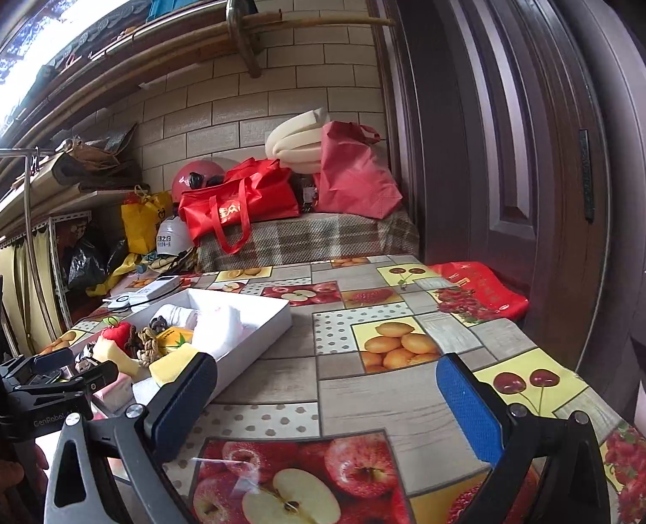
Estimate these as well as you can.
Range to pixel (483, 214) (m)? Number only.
0.735
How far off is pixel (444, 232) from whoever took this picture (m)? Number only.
0.823
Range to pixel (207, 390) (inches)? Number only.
3.6
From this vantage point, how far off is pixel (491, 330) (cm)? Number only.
30.2
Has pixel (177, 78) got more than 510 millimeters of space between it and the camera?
yes
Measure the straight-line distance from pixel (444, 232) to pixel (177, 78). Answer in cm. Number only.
147.3
